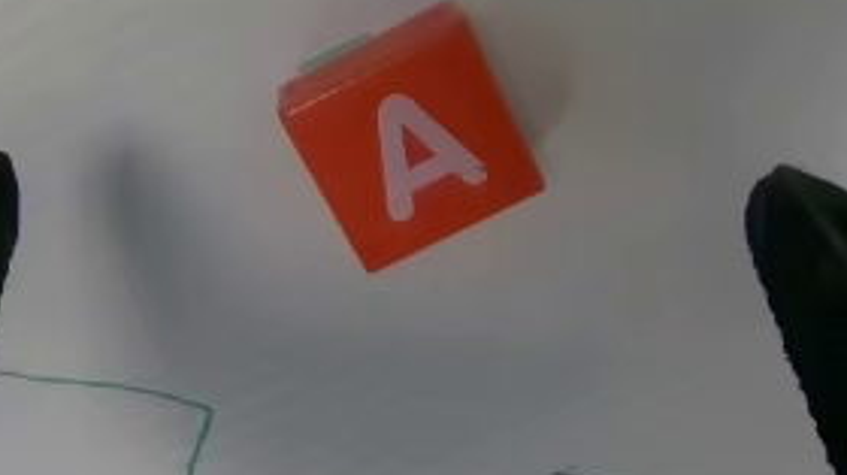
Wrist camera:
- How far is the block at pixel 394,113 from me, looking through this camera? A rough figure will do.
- 14 cm
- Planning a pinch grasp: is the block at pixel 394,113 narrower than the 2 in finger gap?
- yes
